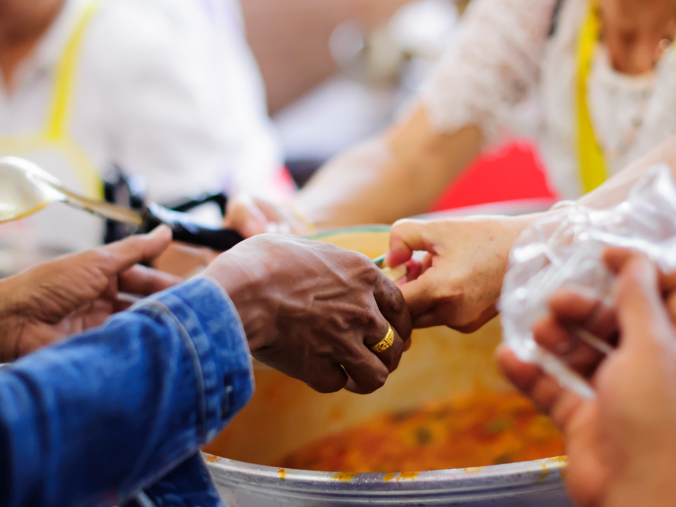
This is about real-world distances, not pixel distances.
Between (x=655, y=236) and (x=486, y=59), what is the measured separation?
68cm

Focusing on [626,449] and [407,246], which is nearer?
[626,449]

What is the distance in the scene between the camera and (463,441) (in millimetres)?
841

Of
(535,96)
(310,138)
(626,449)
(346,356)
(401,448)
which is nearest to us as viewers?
(626,449)

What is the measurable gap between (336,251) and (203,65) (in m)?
1.07

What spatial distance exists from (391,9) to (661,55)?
2.26 m

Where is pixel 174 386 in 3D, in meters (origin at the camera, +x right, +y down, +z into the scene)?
(-0.11, 0.09, 0.38)

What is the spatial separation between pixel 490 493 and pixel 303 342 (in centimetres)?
19

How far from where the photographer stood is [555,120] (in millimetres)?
973

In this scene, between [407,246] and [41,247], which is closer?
[407,246]

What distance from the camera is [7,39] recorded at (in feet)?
4.44

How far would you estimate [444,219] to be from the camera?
60cm

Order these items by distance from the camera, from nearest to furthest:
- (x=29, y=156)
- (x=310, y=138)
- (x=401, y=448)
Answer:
(x=401, y=448), (x=29, y=156), (x=310, y=138)

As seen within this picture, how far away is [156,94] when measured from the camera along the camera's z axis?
1.30m

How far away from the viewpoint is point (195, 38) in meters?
1.43

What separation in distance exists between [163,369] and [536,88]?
876 millimetres

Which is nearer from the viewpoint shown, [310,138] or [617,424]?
[617,424]

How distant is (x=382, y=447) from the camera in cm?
85

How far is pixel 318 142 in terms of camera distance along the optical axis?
2.16 m

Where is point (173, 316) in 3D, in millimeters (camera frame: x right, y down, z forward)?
(-114, 44, 392)

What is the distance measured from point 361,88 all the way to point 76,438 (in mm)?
2470

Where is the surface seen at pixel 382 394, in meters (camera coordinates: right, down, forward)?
(0.07, 0.23, 0.91)

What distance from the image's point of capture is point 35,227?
4.19 ft
